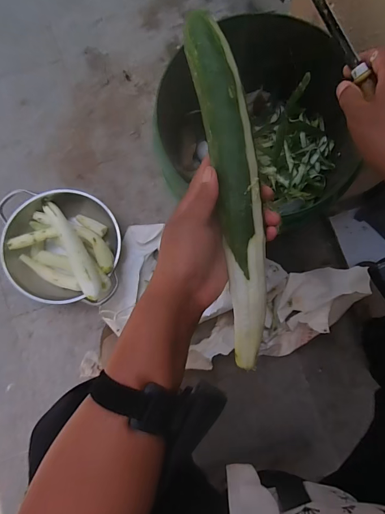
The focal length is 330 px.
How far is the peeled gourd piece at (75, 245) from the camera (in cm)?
67.7
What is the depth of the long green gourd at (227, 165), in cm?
30.5
